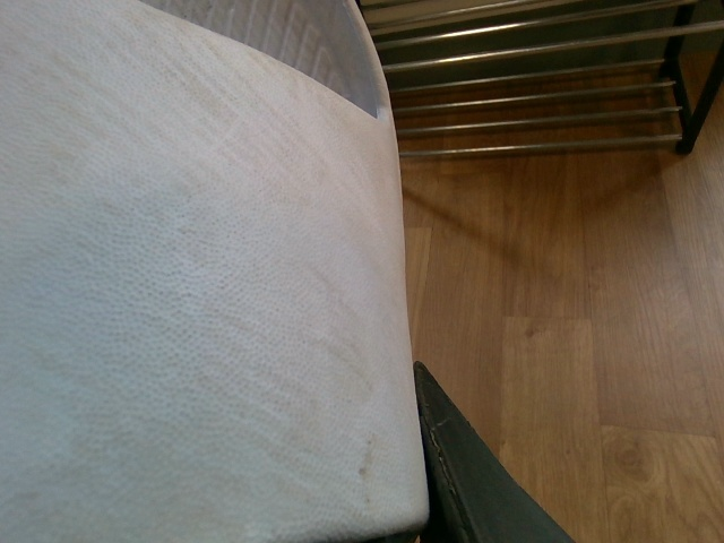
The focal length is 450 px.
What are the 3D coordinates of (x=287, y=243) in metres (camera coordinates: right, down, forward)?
(-0.010, -0.005, 0.062)

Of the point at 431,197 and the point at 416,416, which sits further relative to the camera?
the point at 431,197

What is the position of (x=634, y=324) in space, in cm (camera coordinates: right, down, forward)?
(30.2, 5.3, 49.7)

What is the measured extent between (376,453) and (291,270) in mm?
29

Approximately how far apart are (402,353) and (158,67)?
5.6cm

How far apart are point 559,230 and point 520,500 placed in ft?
1.885

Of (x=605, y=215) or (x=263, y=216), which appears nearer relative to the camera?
(x=263, y=216)

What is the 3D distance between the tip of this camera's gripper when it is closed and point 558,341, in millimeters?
467

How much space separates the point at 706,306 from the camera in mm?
484

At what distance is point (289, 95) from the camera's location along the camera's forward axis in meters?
0.069

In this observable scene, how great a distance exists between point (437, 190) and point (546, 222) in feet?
0.533

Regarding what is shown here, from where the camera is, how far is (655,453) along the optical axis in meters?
0.436

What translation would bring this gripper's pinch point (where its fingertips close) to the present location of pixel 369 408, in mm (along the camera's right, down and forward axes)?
(-7, -3, -34)

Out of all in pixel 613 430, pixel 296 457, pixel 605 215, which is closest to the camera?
pixel 296 457

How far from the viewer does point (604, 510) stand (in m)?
0.424

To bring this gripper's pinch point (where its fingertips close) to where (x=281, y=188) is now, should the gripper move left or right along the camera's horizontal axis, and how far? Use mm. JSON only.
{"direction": "left", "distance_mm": 19}

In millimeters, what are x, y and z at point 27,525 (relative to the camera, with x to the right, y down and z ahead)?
(-38, 28, 51)

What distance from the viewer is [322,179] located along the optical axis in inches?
2.71

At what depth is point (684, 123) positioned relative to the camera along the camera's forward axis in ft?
1.986

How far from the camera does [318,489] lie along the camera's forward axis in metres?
0.056

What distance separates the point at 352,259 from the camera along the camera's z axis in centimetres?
6.8

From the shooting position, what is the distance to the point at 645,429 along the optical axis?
1.470 feet

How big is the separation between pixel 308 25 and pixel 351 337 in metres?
0.072

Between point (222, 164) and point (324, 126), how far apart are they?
0.020 meters

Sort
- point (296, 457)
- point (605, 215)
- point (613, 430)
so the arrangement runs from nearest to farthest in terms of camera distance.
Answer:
point (296, 457) → point (613, 430) → point (605, 215)

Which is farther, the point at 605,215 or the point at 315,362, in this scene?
the point at 605,215

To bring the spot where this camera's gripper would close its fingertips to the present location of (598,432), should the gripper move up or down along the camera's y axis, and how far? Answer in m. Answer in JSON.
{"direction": "down", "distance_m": 0.137}
